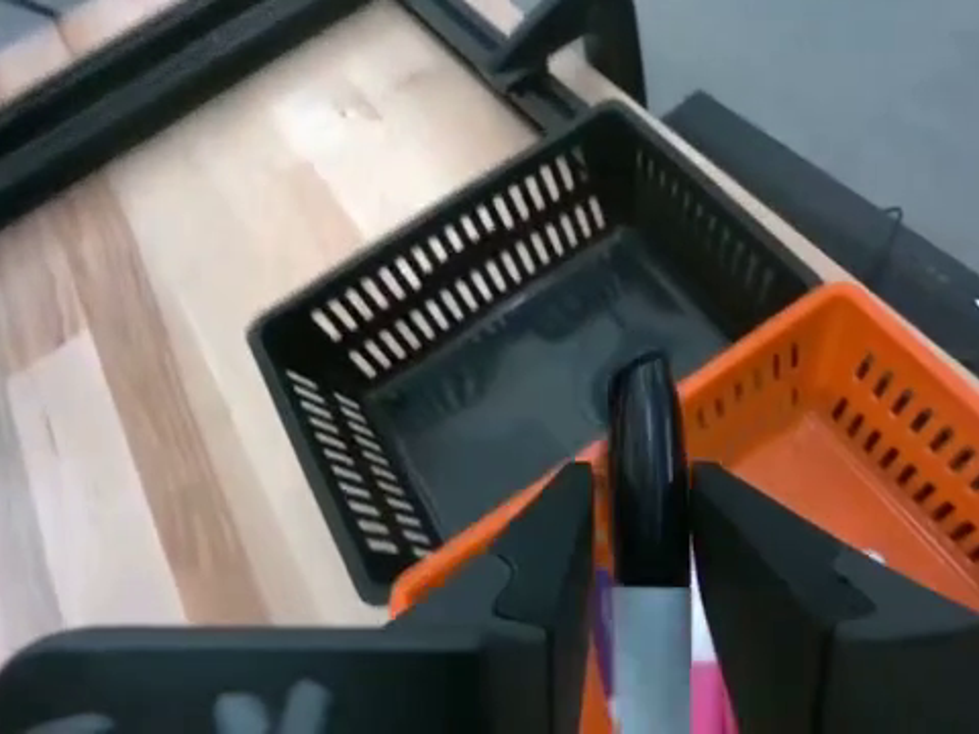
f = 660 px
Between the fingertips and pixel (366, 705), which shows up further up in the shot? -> In the shot, the fingertips appear further up.
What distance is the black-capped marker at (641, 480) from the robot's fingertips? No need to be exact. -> From the end effector fingertips to the black-capped marker at (641, 480) it is 0.01 metres.
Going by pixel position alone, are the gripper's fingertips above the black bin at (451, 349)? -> No.
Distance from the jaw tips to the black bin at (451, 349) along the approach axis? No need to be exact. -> Along the gripper's pointing direction, the black bin at (451, 349) lies ahead of the fingertips by 0.16 metres.
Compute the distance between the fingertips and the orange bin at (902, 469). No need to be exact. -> The distance separating the orange bin at (902, 469) from the fingertips is 0.13 metres.
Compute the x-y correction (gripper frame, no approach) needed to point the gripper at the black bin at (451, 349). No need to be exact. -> To center the black bin at (451, 349) on the tool axis, the gripper moves 0.06 metres to the left and 0.03 metres down.
